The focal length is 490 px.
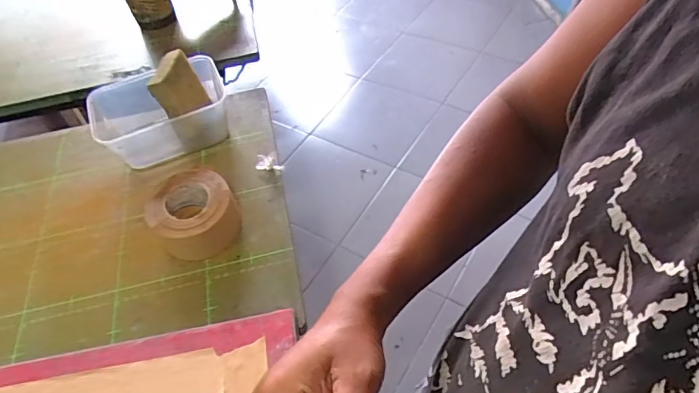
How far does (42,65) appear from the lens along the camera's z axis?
843mm

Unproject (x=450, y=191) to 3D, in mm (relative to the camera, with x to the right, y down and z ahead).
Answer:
(78, -4, 372)

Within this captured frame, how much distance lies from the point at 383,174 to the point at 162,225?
1338 mm

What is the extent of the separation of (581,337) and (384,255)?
0.504 feet

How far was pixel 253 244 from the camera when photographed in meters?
0.568

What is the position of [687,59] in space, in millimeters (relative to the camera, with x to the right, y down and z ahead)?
(139, -57, 199)

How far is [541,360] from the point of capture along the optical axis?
0.243 metres

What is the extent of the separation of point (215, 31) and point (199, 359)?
642mm

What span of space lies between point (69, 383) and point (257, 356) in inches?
6.94

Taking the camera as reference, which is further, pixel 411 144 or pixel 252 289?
pixel 411 144

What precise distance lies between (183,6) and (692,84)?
0.851m

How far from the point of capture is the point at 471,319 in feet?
1.065

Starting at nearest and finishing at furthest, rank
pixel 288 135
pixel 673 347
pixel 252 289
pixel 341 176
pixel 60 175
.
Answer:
1. pixel 673 347
2. pixel 252 289
3. pixel 60 175
4. pixel 341 176
5. pixel 288 135

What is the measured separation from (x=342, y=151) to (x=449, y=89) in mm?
527

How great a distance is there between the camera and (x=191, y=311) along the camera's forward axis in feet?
1.725

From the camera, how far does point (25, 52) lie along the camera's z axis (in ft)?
2.833

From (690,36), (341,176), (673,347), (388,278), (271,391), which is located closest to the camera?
(673,347)

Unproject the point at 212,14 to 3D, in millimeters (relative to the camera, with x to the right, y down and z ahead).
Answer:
(-248, -331, 887)

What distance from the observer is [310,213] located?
175.9 centimetres

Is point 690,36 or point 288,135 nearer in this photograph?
point 690,36

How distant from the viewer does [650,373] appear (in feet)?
0.607

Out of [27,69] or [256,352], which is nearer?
[256,352]

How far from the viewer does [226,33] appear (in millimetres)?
904
